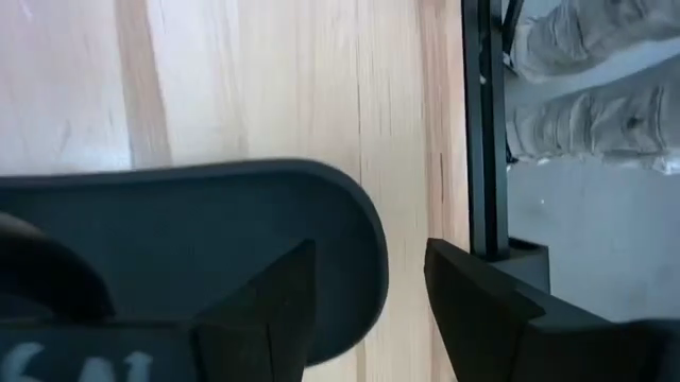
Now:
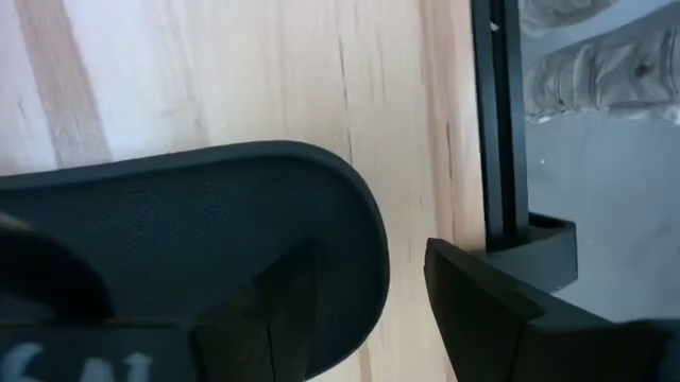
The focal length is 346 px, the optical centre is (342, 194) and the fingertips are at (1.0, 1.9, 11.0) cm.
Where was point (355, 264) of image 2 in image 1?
[359, 266]
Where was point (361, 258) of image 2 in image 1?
[365, 261]
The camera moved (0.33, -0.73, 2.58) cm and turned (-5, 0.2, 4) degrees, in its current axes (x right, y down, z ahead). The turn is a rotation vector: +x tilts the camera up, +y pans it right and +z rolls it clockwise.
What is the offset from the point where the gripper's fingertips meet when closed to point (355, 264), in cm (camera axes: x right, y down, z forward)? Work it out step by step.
Same point in image 1: (359, 266)
Lens distortion: small
Corrected for the turn = (359, 266) rotated by (5, -0.2, -4) degrees = (361, 234)
Shift in y = 234 − 264 = -30 px
Pixels from centre = 234 − 194 = 40 px
Depth = (focal length × move down − pixels from centre × move ahead) ÷ shift = (346 × (-0.73) − 40 × 2.58) ÷ (-30) = (-252.58 − 103.2) ÷ (-30) = -355.78 ÷ (-30) = 11.9 cm
Right of the camera = (x − centre x) × depth ÷ focal length = (355 − 342) × 11.9 ÷ 346 = 0.4 cm
Down from the camera = (y − centre y) × depth ÷ focal length = (264 − 194) × 11.9 ÷ 346 = 2.4 cm
From the fingertips = (right, down, depth) − fingertips = (0.4, 2.4, 11.9) − (1.0, 1.9, 11.0) = (-0.6, 0.5, 0.9) cm
If I closed now, would that point be between the fingertips? maybe
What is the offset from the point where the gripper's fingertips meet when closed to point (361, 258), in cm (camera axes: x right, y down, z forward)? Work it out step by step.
Same point in image 1: (365, 261)
Lens distortion: small
Corrected for the turn = (365, 261) rotated by (5, -0.2, -4) degrees = (367, 228)
Shift in y = 228 − 258 = -30 px
Pixels from centre = 228 − 194 = 34 px
Depth = (focal length × move down − pixels from centre × move ahead) ÷ shift = (346 × (-0.73) − 34 × 2.58) ÷ (-30) = (-252.58 − 87.72) ÷ (-30) = -340.3 ÷ (-30) = 11.3 cm
Right of the camera = (x − centre x) × depth ÷ focal length = (361 − 342) × 11.3 ÷ 346 = 0.6 cm
Down from the camera = (y − centre y) × depth ÷ focal length = (258 − 194) × 11.3 ÷ 346 = 2.1 cm
From the fingertips = (right, down, depth) − fingertips = (0.6, 2.1, 11.3) − (1.0, 1.9, 11.0) = (-0.4, 0.2, 0.3) cm
If I closed now, would that point be between the fingertips? yes
